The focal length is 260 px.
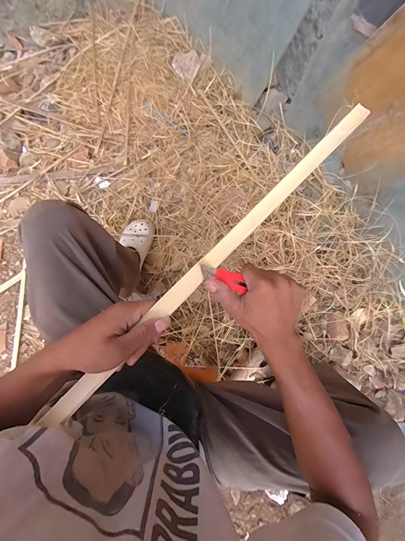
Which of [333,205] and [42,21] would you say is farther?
[42,21]

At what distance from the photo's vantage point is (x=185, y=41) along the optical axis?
1.025m

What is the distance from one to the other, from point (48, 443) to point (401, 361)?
0.978 meters

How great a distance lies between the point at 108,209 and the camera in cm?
91.3

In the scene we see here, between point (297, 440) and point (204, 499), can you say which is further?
point (297, 440)

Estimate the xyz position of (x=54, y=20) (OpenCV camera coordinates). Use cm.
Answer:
(-59.0, -99.7, 103.8)

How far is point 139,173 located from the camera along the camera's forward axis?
0.948m

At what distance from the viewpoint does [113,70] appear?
99.4cm

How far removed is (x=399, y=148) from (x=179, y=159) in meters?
0.685

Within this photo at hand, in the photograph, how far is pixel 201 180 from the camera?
927mm

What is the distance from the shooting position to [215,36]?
3.139ft

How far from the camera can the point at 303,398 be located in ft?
1.073

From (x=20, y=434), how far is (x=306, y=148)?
3.420ft

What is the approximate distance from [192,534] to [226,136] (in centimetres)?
103.2

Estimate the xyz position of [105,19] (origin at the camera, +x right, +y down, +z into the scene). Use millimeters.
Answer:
(-382, -981, 1020)

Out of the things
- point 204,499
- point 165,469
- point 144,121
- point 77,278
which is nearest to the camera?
point 204,499

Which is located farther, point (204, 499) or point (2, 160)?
point (2, 160)

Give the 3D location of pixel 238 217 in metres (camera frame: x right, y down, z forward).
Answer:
(0.124, -0.185, 0.906)

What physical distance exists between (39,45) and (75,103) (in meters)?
0.322

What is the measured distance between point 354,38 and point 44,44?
1.117m

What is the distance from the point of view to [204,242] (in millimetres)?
888

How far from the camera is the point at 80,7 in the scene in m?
1.051

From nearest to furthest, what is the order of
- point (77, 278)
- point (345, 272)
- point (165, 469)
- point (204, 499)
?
point (204, 499) → point (165, 469) → point (77, 278) → point (345, 272)
